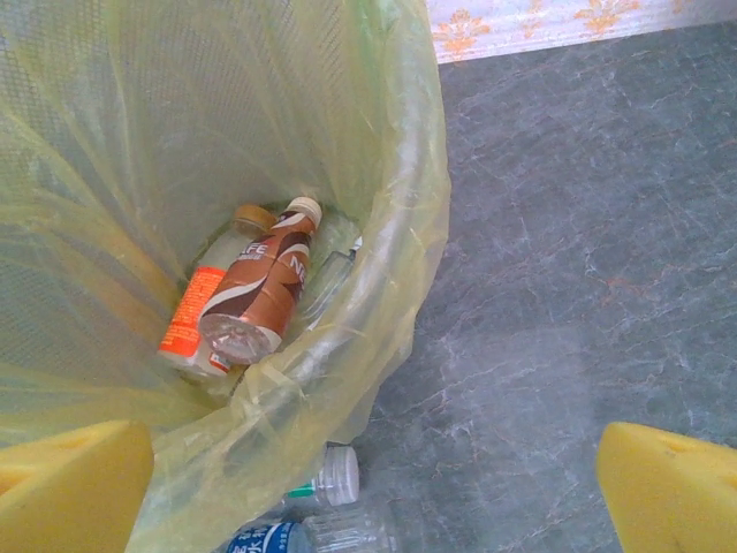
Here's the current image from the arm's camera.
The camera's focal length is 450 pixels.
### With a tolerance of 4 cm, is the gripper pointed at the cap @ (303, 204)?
no

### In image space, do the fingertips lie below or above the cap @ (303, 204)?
below

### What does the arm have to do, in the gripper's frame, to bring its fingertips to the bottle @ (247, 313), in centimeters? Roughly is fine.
left by 9 cm; down by 9 cm; forward by 19 cm

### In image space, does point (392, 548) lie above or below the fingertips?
below

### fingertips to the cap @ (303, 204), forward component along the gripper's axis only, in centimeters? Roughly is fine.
33 cm

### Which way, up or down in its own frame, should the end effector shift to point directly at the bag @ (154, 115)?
up

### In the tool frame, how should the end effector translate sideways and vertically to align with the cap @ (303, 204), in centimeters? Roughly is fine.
left by 6 cm; down by 5 cm

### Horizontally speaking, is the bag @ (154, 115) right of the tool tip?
no

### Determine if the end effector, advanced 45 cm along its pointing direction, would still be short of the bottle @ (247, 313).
no

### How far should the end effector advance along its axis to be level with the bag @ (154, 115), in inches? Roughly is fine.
10 in

